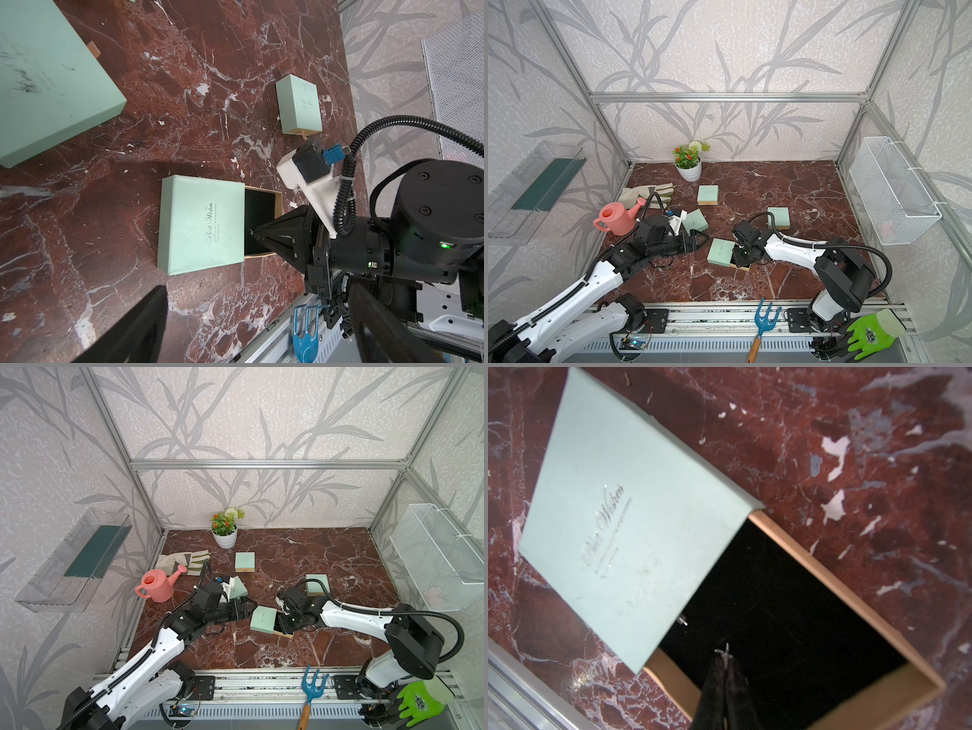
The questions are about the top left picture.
The camera's distance to the earring @ column 251, row 233 comes out to 0.28m.
